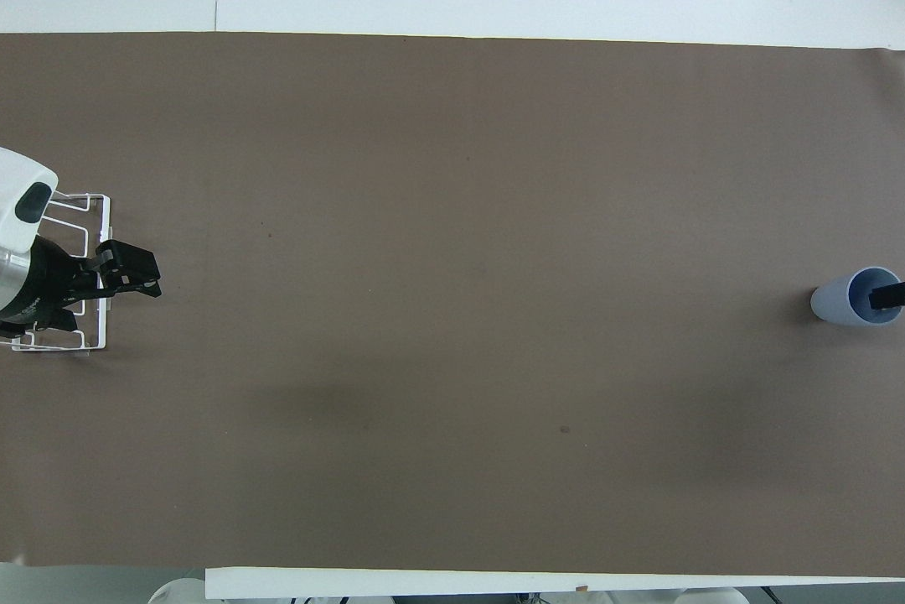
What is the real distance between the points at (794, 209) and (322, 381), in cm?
76.1
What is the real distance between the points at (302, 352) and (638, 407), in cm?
50.4
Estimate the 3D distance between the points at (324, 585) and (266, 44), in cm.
81.3
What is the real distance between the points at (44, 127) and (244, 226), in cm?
35.0
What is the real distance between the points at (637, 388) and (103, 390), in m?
0.787
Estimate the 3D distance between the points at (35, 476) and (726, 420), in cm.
100.1
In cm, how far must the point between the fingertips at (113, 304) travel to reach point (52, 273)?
14.3
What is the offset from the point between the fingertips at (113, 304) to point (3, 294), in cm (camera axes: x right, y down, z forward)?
3.1, -0.8, -18.0
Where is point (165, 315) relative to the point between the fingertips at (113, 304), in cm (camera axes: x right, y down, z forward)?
-7.6, 1.8, 25.0
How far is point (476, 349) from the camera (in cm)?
84.2
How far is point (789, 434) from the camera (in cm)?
84.0
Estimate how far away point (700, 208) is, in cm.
86.9
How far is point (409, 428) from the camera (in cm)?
83.6
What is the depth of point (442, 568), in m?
0.816
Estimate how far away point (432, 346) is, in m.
0.848
